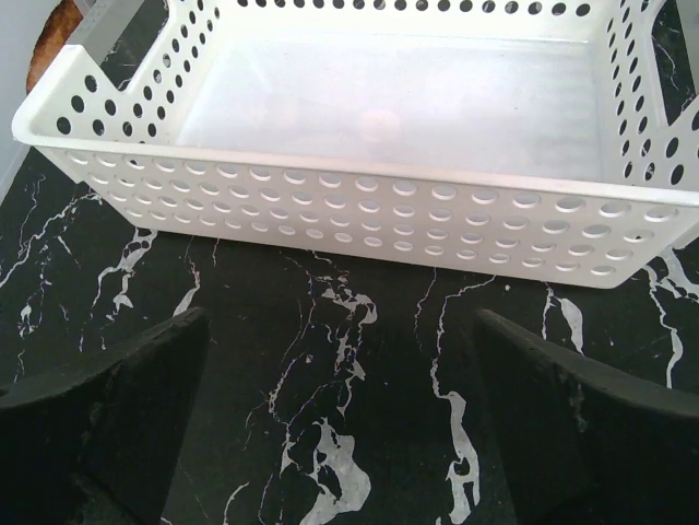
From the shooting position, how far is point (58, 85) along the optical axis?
20.0 centimetres

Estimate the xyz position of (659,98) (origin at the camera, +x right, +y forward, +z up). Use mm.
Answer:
(149, 198, 78)

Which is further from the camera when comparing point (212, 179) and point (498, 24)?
point (498, 24)

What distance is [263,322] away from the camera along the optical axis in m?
0.22

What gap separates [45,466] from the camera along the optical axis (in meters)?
0.07

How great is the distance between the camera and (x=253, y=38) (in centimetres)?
32.7

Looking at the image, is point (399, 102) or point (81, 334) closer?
point (81, 334)

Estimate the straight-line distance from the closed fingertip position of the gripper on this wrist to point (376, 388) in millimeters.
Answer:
65

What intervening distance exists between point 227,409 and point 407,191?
0.428 feet

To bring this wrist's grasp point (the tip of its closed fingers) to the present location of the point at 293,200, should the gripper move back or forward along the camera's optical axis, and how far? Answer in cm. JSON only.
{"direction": "forward", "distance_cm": 3.8}

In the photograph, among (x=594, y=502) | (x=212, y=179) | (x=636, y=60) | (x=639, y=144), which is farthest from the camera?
(x=636, y=60)

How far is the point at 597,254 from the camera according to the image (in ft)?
0.58

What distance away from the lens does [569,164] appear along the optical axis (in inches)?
9.56

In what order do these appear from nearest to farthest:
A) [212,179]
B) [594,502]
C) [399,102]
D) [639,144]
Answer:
[594,502], [212,179], [639,144], [399,102]

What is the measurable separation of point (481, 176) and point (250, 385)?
0.462 feet

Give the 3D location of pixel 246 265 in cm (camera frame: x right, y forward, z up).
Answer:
(-5.3, 23.8, 0.1)

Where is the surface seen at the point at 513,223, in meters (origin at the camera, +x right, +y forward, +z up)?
(0.069, 0.171, 0.017)

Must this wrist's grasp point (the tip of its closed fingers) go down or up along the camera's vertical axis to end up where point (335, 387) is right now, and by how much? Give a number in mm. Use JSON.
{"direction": "down", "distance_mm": 38}

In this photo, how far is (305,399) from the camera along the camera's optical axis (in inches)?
7.89

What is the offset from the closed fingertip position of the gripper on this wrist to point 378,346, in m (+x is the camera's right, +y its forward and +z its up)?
(0.019, 0.060, -0.020)

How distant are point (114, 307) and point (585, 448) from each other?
0.759 ft

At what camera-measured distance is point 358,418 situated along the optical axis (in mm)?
194

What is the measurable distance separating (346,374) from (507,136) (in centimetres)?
17.1

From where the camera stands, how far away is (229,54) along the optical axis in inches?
12.67

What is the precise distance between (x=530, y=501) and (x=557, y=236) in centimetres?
10.5

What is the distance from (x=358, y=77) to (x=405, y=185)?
0.538 feet

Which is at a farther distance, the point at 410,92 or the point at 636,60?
the point at 410,92
